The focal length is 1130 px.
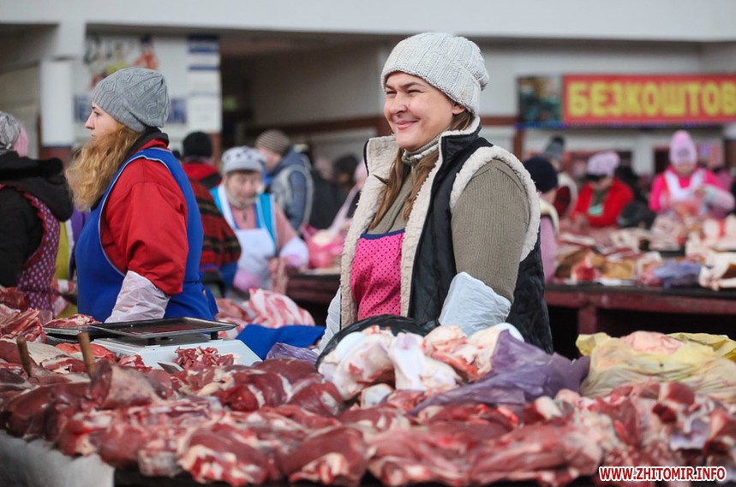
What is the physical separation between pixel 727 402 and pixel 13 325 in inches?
99.8

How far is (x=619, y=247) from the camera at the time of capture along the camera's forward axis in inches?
358

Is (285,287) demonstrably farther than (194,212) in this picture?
Yes

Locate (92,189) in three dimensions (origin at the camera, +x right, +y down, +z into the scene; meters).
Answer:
(-1.03, -0.20, 4.22)

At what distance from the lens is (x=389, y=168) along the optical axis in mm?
3637

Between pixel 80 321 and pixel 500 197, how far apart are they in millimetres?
1718

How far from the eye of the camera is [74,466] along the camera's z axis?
2707 millimetres

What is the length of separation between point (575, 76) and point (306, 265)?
31.7 ft

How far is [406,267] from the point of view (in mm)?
3268

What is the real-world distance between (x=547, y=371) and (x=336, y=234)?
7.30 meters

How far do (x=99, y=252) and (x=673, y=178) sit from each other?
370 inches

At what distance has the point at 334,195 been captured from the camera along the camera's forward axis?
508 inches

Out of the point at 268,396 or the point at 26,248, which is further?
the point at 26,248

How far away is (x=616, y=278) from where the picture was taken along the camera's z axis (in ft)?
26.2

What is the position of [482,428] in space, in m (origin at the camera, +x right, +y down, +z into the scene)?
(0.25, 0.41, 2.50)

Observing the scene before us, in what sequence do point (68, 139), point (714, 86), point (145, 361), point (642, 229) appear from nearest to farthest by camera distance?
1. point (145, 361)
2. point (642, 229)
3. point (68, 139)
4. point (714, 86)

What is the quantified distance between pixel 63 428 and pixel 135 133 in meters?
1.78

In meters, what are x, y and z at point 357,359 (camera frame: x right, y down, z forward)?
(-0.03, 0.29, 2.81)

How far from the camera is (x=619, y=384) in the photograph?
282 cm

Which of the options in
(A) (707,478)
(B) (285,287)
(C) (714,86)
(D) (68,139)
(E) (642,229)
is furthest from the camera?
(C) (714,86)

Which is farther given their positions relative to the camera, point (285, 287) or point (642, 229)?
point (642, 229)

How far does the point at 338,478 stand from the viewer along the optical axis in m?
2.36

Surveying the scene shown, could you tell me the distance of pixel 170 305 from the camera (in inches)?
170
